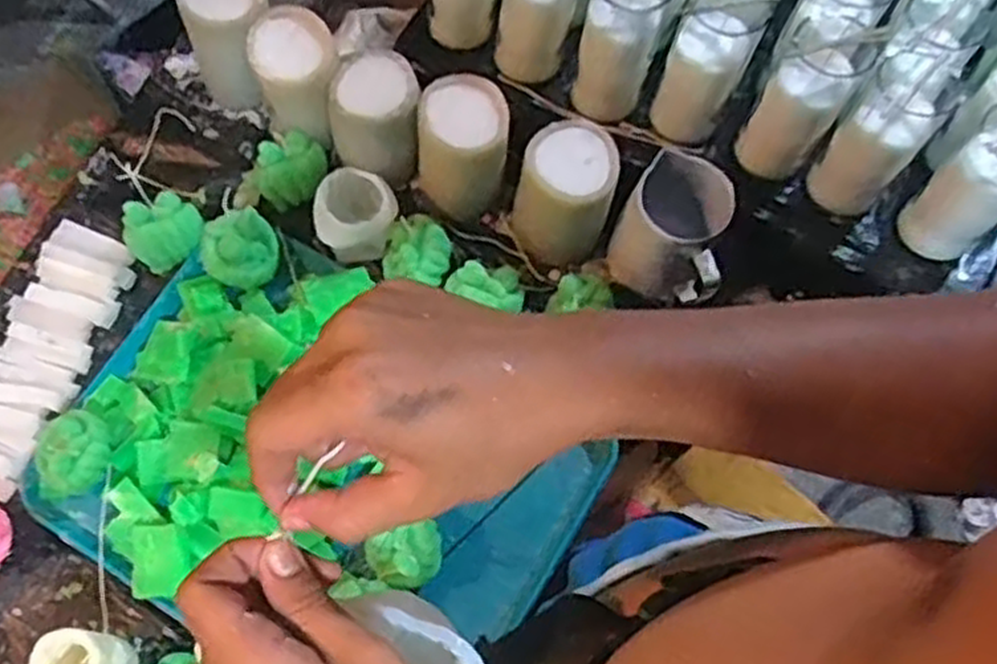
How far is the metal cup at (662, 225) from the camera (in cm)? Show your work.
Edges: (699, 157), (651, 300)
Physical span ≈ 13.5 cm
Apparent span = sqrt((699 - 651)^2 + (300 - 157)^2) = 151 px
Focal length ≈ 850 px
Distance from the camera = focal length * physical span / apparent span = 850 * 13.5 / 151 = 76.0 cm
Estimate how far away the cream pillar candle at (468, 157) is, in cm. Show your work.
Edges: (463, 74), (463, 223)
Physical span ≈ 13.7 cm
Apparent span = 223 - 74 = 149 px
Distance from the camera = focal length * physical span / apparent span = 850 * 13.7 / 149 = 78.2 cm
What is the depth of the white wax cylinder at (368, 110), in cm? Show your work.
Edges: (392, 51), (392, 187)
Physical span ≈ 12.6 cm
Apparent span = 187 - 51 = 136 px
Distance from the camera = focal length * physical span / apparent span = 850 * 12.6 / 136 = 78.8 cm
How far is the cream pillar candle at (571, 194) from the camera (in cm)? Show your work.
Edges: (581, 119), (544, 266)
Physical span ≈ 13.8 cm
Apparent span = sqrt((581 - 544)^2 + (266 - 119)^2) = 152 px
Distance from the camera = focal length * physical span / apparent span = 850 * 13.8 / 152 = 77.2 cm
